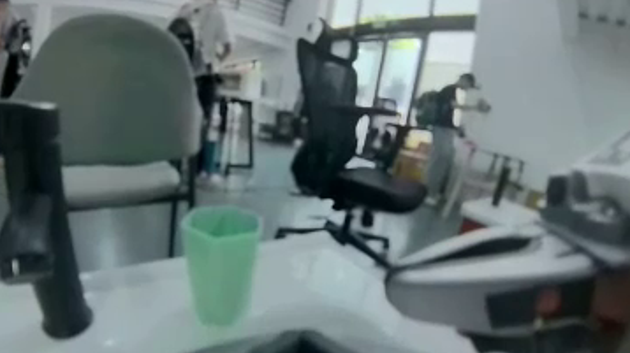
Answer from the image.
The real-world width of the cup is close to 5.4 cm.
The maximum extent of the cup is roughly 11.0 cm.
